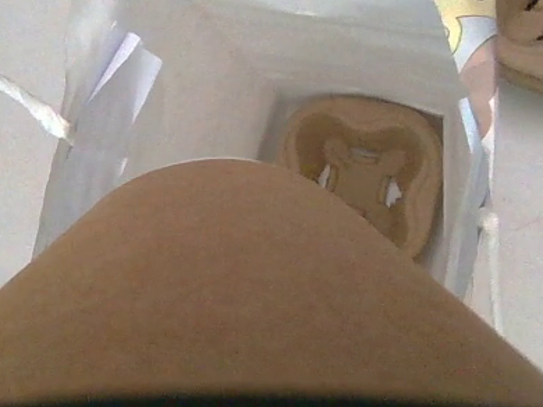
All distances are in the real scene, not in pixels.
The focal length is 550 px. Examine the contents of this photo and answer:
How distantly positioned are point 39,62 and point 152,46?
1.023 ft

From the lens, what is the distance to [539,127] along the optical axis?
1.241ft

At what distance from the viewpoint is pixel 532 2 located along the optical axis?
346mm

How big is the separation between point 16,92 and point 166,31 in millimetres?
74

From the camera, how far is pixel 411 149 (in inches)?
13.96

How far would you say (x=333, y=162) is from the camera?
381 millimetres

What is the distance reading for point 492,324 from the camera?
1.213 ft

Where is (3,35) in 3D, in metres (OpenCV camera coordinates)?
(-0.239, -0.150, 0.473)

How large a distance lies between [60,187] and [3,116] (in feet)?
1.17

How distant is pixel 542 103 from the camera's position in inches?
14.88

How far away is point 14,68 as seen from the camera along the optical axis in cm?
47.0

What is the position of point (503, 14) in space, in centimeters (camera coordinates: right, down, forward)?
(12.9, -10.6, 32.9)

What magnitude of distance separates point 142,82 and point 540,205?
28.6 cm

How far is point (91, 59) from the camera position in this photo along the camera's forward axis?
16.7 centimetres
